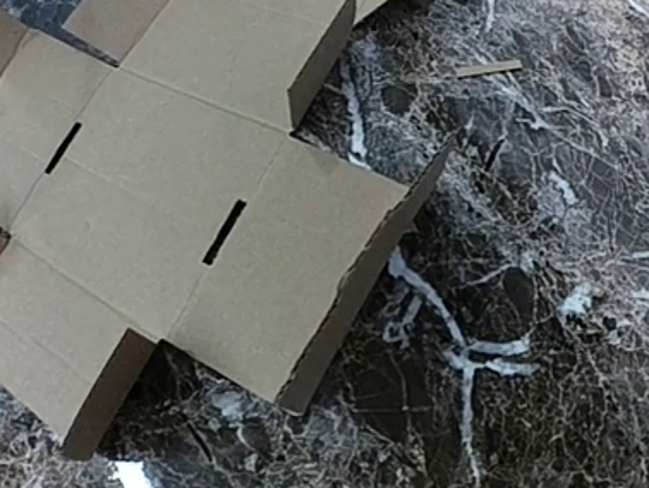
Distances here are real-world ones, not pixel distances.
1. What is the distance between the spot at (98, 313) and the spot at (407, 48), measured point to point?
181mm
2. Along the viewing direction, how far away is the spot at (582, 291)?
208mm
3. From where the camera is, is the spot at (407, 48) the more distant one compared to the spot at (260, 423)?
yes
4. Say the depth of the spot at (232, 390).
220mm
